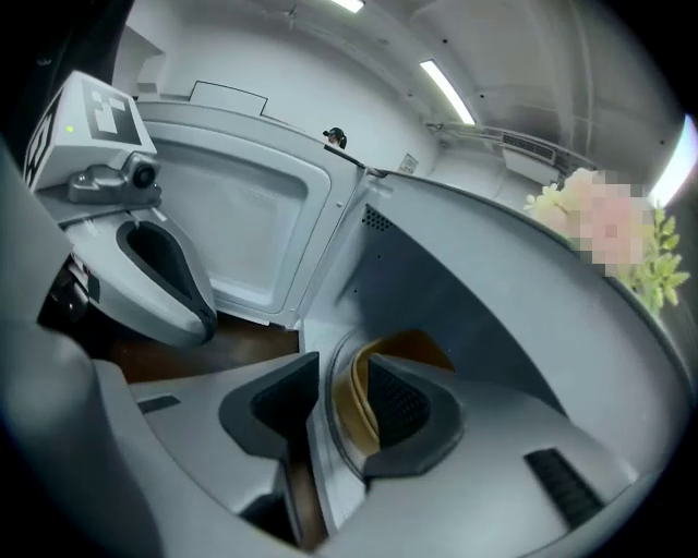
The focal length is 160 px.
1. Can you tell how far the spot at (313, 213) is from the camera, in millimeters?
The depth is 150 millimeters.
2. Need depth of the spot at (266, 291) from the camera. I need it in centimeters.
I'd estimate 20.9 centimeters.
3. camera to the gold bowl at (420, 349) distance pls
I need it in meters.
Roughly 0.232 meters from the viewpoint.
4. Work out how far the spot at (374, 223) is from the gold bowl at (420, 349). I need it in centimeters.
Around 20.2 centimeters, point to point.
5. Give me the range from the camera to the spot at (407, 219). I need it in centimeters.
9.3 centimeters or so.
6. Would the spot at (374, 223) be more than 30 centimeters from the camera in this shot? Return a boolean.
False
